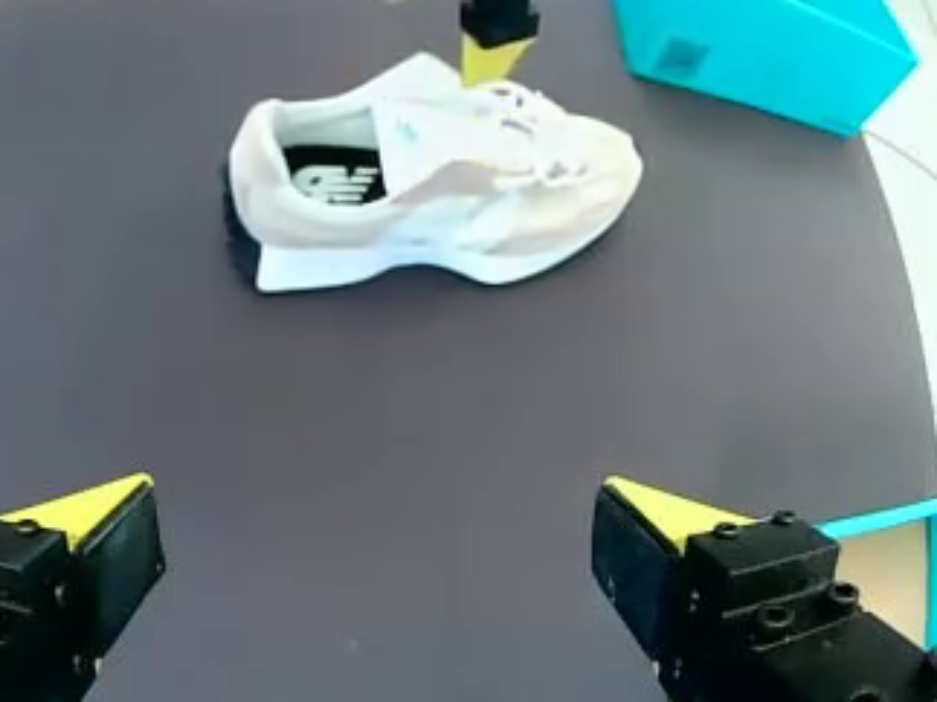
Which direction, right or left as seen in the image, should the shoebox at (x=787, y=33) be nudged to get it farther from the insole?
right
If you stood behind the lens, would the insole be on your right compared to the shoebox?
no
If the robot must leave behind whichever item appears nearer the top of the photo, which of the insole or the shoebox does it take?
the insole
